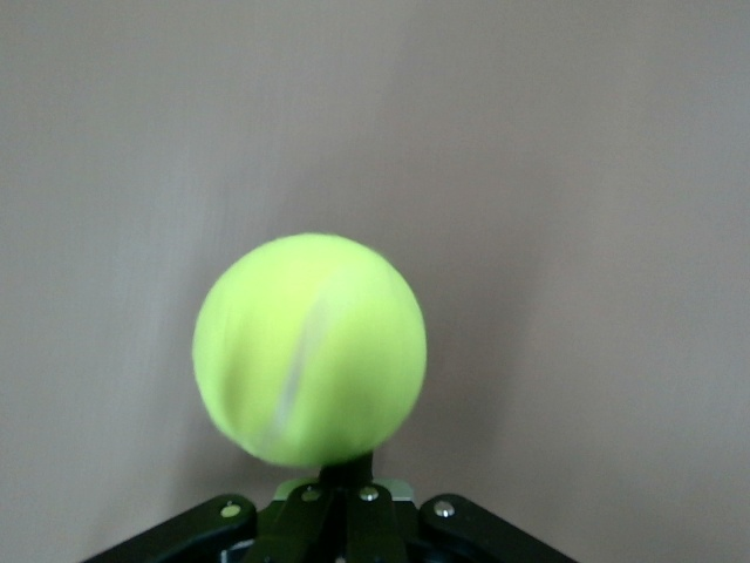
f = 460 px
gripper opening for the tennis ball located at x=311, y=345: 6.7cm
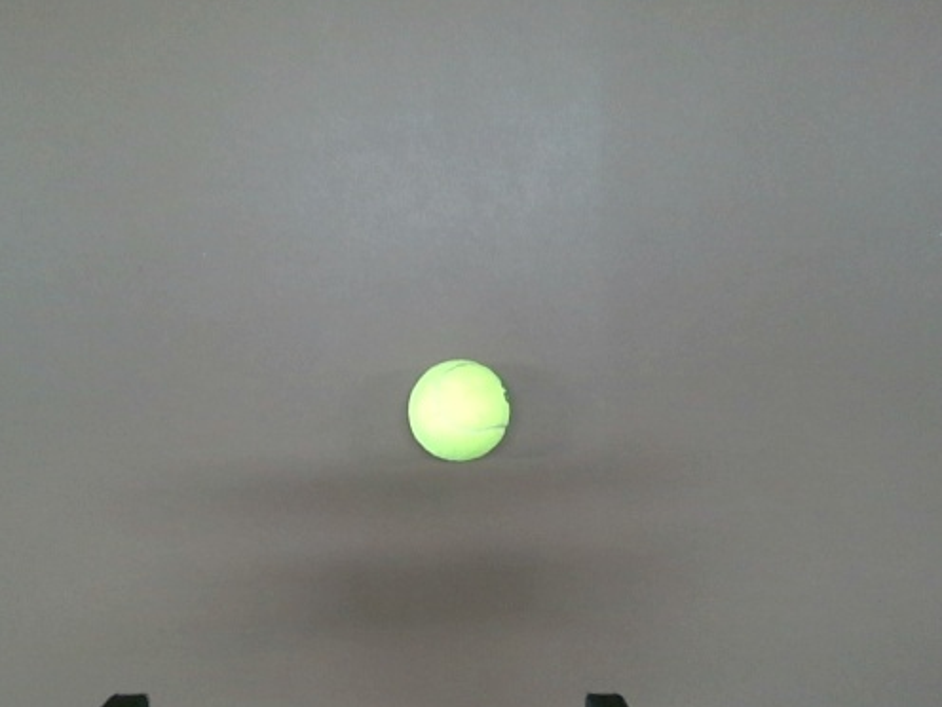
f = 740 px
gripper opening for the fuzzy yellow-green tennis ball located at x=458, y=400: 6.5cm
